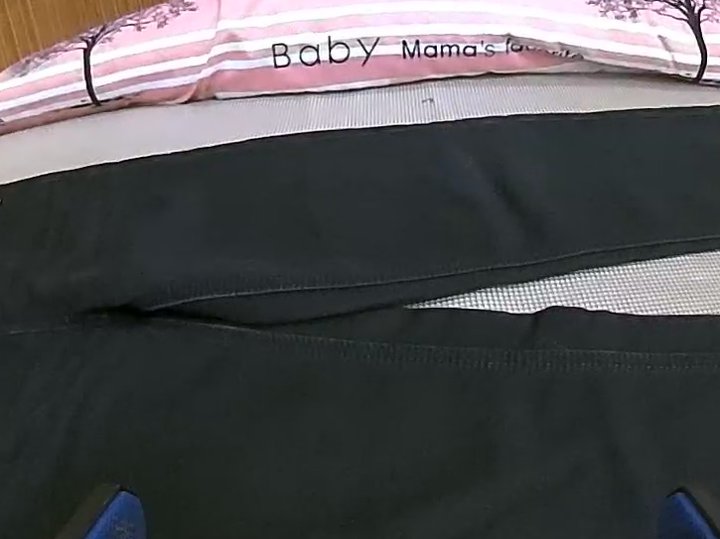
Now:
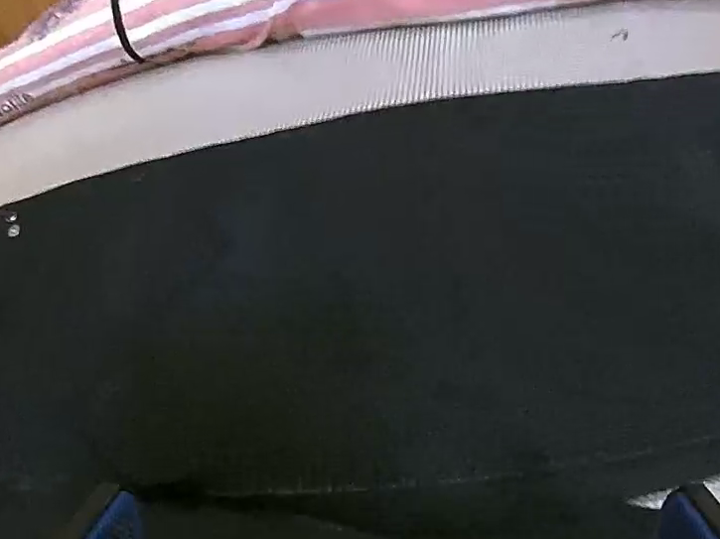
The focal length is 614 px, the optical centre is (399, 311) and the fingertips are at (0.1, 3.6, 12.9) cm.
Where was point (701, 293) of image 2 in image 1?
[456, 218]
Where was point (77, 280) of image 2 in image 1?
[52, 226]
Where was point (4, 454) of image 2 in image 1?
out of view
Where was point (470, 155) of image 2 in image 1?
[323, 158]
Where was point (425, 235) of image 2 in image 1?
[292, 195]
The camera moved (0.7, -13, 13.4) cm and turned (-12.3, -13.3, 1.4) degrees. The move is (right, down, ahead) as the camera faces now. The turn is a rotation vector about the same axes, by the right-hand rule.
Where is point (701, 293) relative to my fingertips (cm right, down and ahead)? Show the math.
Match in image 1: (456, 218)
Lens distortion: significant, but it mostly cancels in the depth
Without the rotation = (456, 218) rotated by (12.3, 13.3, -1.4) degrees = (610, 63)
Shift in y = 63 − 293 = -230 px
Pixels from centre = 63 − 311 = -248 px
Depth = (focal length × move down − pixels from centre × move ahead) ÷ shift = (614 × (-13) − (-248) × 13.4) ÷ (-230) = (-7982 − (-3323.2)) ÷ (-230) = -4658.8 ÷ (-230) = 20.3 cm
Right of the camera ≈ 10.9 cm
Down from the camera ≈ -0.7 cm
Offset = (right, down, depth) − fingertips = (10.9, -0.7, 20.3) − (0.1, 3.6, 12.9) = (10.8, -4.3, 7.4) cm
Between the fingers? no
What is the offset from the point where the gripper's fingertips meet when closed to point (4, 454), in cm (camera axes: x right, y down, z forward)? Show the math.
Match in image 1: out of view, so can't triangulate
Depth ≈ 23.3 cm
Right of the camera ≈ -18.1 cm
Down from the camera ≈ 6.5 cm
Offset = (right, down, depth) − fingertips = (-18.1, 6.5, 23.3) − (0.1, 3.6, 12.9) = (-18.2, 2.9, 10.4) cm
Between the fingers? no
